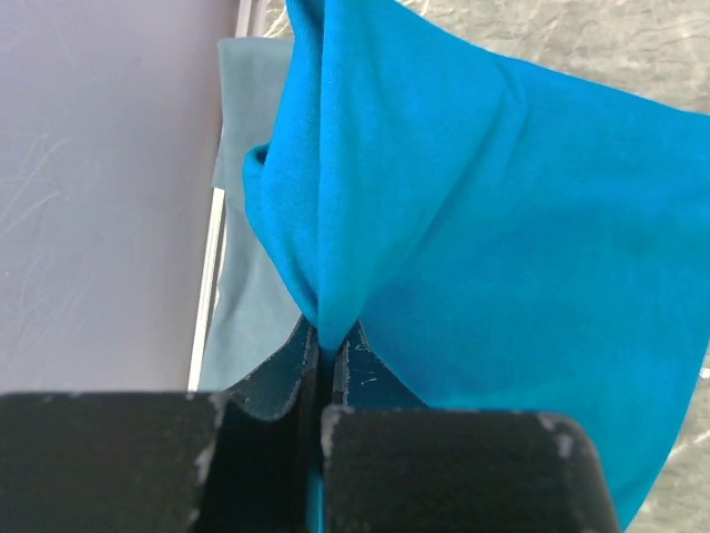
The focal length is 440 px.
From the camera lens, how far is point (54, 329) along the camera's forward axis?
0.26 meters

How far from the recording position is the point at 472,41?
280 mm

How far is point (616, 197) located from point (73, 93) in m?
0.30

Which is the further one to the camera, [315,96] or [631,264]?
[631,264]

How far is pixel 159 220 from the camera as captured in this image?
0.33 meters

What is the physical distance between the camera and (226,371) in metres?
0.31

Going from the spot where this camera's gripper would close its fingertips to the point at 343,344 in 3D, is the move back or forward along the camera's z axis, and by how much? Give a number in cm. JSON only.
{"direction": "back", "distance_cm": 3.9}

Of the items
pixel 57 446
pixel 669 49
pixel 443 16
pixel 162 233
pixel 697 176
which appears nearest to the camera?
pixel 57 446

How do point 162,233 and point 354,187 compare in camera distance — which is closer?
point 354,187

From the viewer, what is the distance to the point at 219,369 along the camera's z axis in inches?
12.38

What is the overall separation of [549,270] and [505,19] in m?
0.17

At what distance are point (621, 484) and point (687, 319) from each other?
93mm

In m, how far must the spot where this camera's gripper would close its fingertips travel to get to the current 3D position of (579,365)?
0.15

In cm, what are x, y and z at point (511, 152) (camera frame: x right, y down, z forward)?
(8.0, -5.9, 21.8)

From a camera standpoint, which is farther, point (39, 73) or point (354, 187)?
point (39, 73)

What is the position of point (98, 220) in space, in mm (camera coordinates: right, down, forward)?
(-165, -32, 278)

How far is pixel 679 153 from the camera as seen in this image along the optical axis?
22.1 centimetres

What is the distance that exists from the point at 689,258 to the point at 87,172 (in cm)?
34.4

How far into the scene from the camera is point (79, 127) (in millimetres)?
254

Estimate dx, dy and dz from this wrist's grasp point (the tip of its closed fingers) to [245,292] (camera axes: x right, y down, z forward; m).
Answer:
(-0.072, -0.001, 0.165)

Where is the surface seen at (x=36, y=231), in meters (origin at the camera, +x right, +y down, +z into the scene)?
(-0.179, -0.021, 0.242)

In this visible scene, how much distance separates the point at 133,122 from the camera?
0.949 ft

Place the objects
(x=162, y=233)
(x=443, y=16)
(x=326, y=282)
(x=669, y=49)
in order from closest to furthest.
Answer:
(x=326, y=282) → (x=669, y=49) → (x=443, y=16) → (x=162, y=233)

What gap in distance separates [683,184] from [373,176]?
18.5 cm

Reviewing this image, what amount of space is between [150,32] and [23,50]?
0.09m

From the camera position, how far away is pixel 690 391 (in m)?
0.22

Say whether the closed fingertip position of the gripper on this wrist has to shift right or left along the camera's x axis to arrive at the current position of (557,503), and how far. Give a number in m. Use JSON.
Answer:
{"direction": "right", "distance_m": 0.020}
